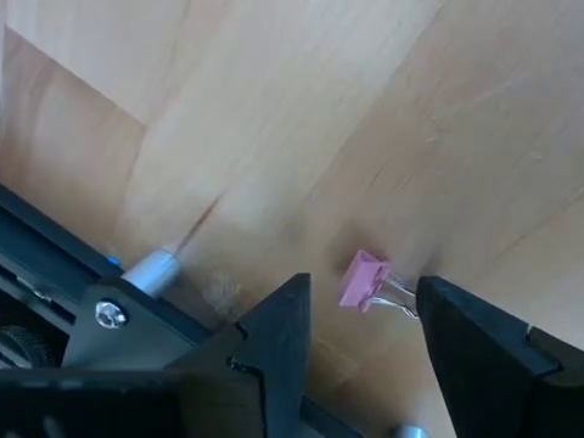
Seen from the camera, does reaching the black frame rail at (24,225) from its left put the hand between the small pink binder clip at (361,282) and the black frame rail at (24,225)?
no
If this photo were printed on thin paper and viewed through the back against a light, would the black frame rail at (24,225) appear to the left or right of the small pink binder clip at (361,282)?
right
